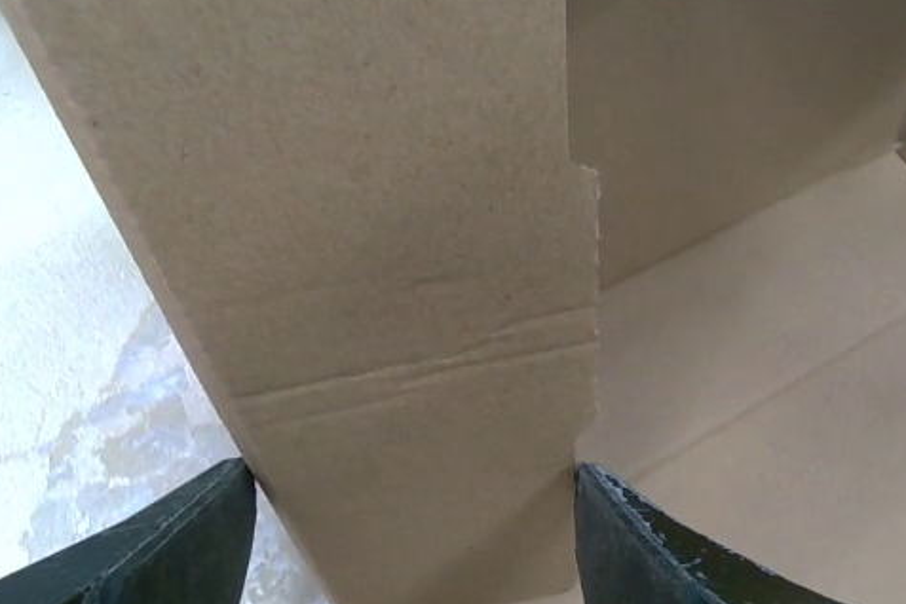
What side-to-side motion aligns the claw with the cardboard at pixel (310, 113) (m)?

left: 0.009m

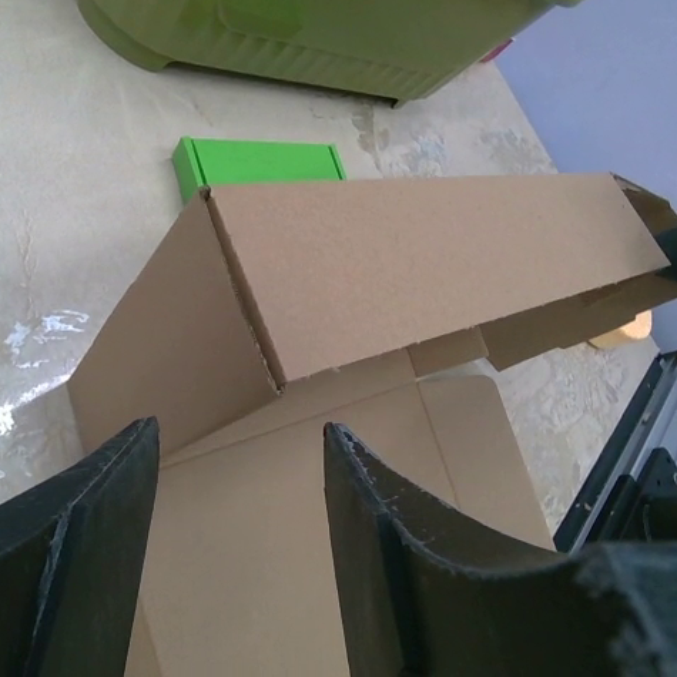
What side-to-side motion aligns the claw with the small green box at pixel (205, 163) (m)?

left: 0.031m

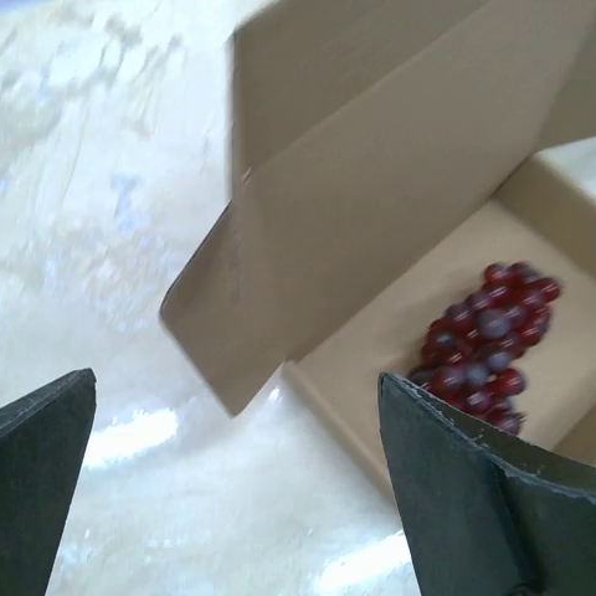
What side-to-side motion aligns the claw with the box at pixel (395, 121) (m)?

right: 0.068m

